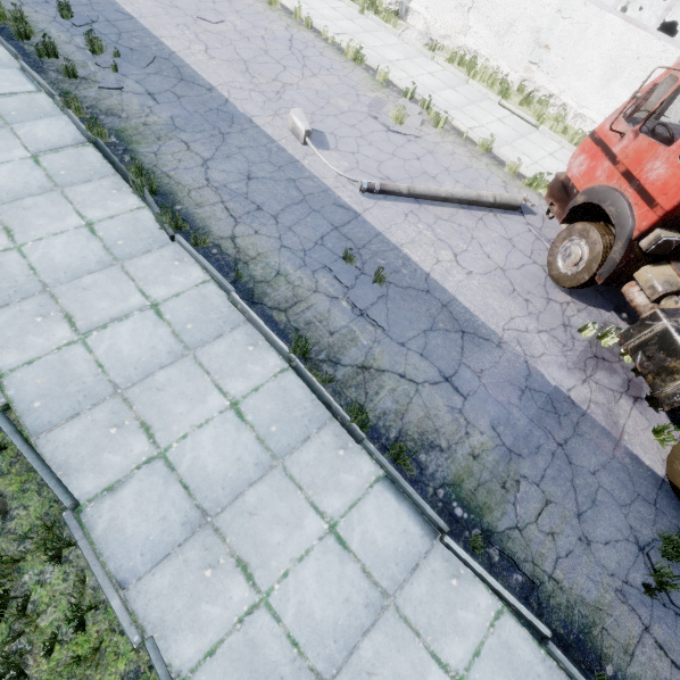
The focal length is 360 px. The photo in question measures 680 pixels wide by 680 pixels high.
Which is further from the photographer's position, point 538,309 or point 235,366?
point 538,309

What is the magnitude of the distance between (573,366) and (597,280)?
65.1 inches

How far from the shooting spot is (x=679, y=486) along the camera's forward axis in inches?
217

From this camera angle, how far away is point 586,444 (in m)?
5.77

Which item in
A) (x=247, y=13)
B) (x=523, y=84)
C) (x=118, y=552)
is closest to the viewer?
(x=118, y=552)

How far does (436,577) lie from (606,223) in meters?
6.98

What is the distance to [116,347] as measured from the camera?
494 centimetres

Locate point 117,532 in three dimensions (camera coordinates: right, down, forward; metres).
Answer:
(-2.36, 2.05, 3.81)

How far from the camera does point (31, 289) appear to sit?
5.13 m

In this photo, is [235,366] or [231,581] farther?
[235,366]

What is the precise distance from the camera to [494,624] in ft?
13.6

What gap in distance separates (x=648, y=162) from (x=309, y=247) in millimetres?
5672

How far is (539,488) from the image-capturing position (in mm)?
5184

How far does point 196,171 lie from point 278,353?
4.42 metres

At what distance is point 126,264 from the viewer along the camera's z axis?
5710 millimetres

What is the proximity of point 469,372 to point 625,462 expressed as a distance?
2780 mm

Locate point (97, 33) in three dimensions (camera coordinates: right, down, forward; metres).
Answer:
(-6.11, -7.69, 9.26)

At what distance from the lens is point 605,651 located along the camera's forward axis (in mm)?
4241

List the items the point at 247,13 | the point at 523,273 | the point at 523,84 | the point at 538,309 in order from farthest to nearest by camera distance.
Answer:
1. the point at 523,84
2. the point at 247,13
3. the point at 523,273
4. the point at 538,309

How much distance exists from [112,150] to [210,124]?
2.24m

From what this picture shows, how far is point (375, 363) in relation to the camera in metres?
5.73

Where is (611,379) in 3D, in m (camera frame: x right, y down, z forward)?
(4.95, 0.72, 6.67)

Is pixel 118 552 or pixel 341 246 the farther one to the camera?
pixel 341 246
